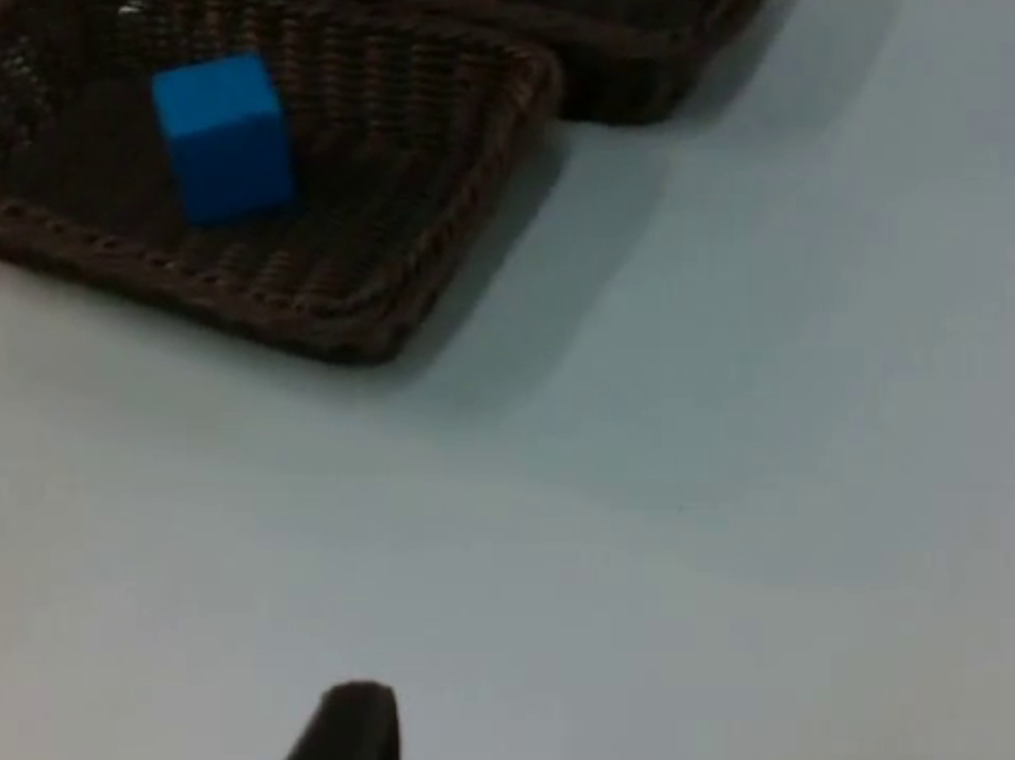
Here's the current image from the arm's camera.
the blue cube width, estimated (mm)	51
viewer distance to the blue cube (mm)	560
